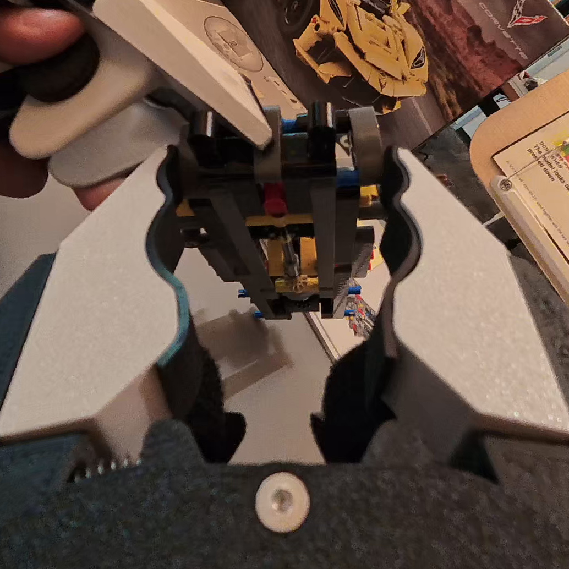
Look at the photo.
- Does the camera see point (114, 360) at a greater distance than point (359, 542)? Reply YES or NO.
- YES
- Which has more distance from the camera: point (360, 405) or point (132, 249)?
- point (360, 405)
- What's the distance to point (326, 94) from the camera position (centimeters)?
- 49.6 cm
